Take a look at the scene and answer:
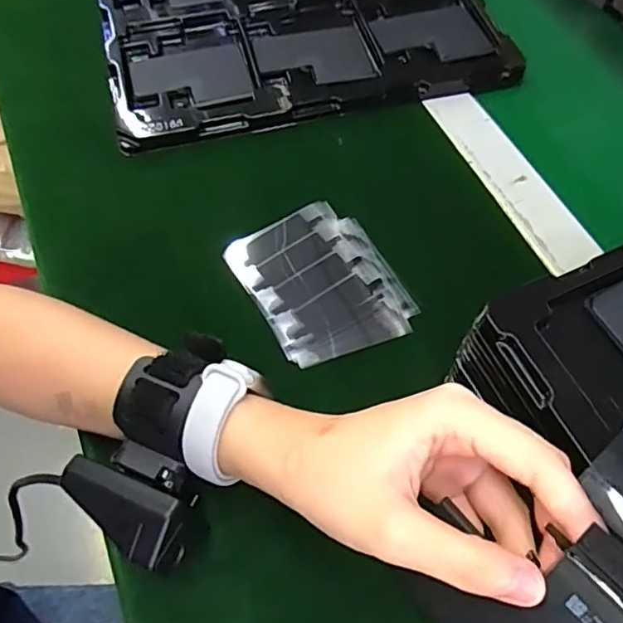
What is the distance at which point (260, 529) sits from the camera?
0.298 meters

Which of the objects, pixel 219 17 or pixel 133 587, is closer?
pixel 133 587

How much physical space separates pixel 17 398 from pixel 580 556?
26.9cm

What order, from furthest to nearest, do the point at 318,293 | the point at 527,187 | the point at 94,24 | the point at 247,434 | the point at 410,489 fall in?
1. the point at 94,24
2. the point at 527,187
3. the point at 318,293
4. the point at 247,434
5. the point at 410,489

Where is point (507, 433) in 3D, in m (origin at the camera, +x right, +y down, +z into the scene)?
(0.070, 0.043, 0.197)

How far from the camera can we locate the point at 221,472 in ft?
0.869

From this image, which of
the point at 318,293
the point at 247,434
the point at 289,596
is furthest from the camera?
the point at 318,293

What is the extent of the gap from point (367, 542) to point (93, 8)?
0.512 metres

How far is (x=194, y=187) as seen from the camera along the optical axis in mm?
425

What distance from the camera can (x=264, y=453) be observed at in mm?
235

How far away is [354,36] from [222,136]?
151 mm

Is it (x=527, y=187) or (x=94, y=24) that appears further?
(x=94, y=24)

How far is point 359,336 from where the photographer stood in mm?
350

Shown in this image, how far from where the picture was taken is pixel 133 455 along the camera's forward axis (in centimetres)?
27.6

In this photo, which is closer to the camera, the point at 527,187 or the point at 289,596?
the point at 289,596

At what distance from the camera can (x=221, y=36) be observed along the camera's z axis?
1.689 feet

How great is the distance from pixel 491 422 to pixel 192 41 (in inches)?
17.66

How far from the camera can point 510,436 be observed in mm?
196

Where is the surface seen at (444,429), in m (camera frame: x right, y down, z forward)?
(0.049, 0.043, 0.206)

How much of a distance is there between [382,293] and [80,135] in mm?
262

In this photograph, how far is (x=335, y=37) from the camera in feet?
1.634

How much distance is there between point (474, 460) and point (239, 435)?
3.87 inches

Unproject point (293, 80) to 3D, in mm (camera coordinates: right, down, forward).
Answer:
(-13, -188, 472)
